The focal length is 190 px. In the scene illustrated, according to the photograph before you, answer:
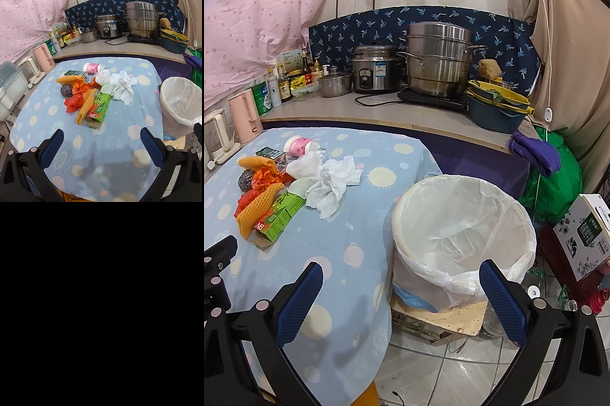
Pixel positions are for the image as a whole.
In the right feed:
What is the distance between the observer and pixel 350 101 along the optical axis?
752mm

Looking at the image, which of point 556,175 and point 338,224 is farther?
point 556,175

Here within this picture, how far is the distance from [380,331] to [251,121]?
3.122ft

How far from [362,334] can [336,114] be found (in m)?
0.68

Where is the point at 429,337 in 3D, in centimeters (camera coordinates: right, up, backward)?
(10.5, -61.1, -72.3)

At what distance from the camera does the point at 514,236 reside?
13.10 inches

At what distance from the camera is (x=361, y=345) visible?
0.21m

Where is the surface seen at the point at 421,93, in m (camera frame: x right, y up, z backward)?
(0.062, 0.445, -0.695)

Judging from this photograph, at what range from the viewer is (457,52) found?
1.753ft

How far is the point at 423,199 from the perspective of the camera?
39.0 centimetres

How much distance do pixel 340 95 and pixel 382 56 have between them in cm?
29.4

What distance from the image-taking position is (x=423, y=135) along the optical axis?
0.60 metres

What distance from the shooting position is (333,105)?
0.71 metres

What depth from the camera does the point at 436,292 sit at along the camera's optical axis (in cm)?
26.4

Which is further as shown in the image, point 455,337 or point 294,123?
point 294,123

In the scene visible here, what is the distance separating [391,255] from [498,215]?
239mm

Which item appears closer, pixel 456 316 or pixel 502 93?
pixel 456 316
